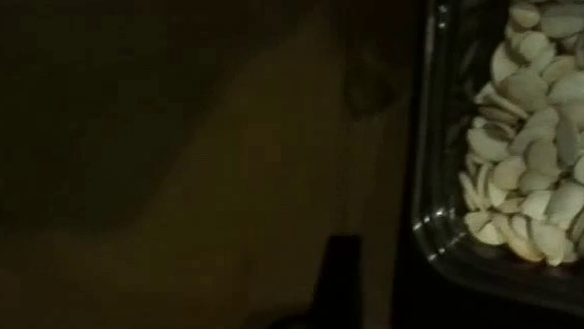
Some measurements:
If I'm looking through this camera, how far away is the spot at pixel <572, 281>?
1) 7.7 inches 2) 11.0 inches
2
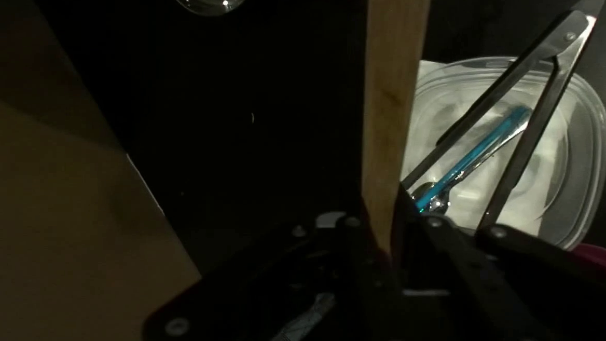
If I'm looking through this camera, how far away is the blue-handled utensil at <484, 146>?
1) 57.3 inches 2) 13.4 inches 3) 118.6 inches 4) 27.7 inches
2
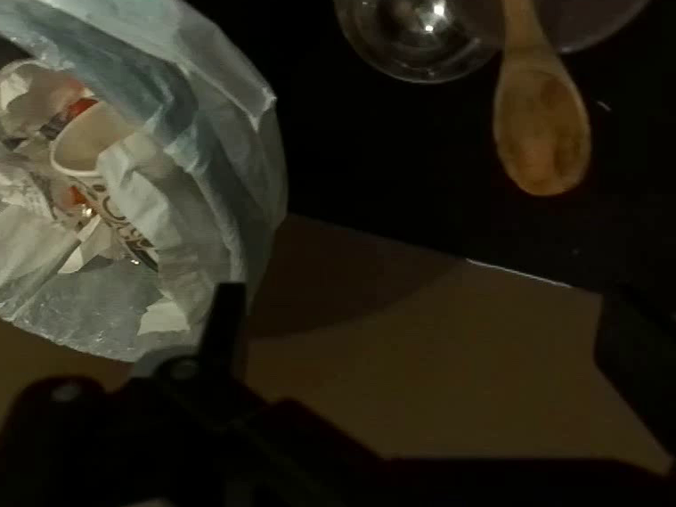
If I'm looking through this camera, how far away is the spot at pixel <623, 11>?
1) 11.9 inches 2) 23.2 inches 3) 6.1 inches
1
